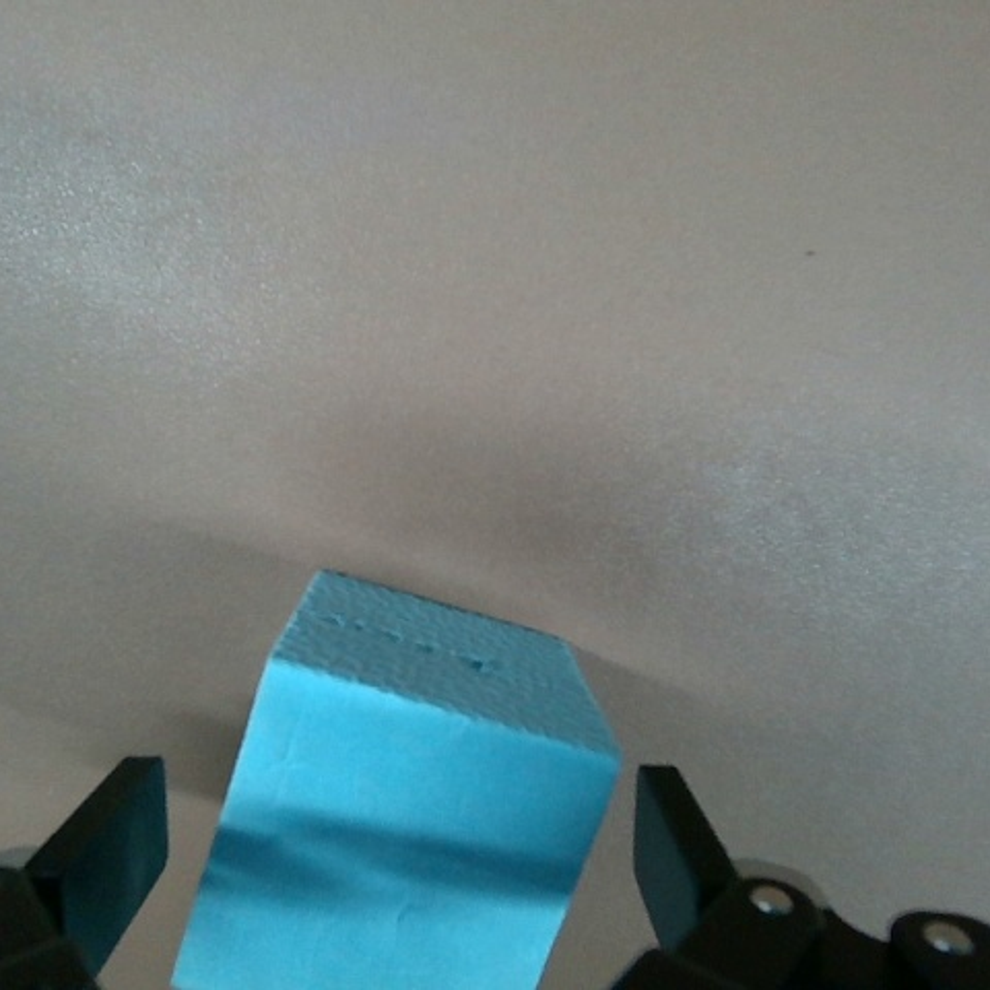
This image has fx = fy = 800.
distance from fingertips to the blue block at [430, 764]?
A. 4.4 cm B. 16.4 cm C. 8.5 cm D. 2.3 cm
A

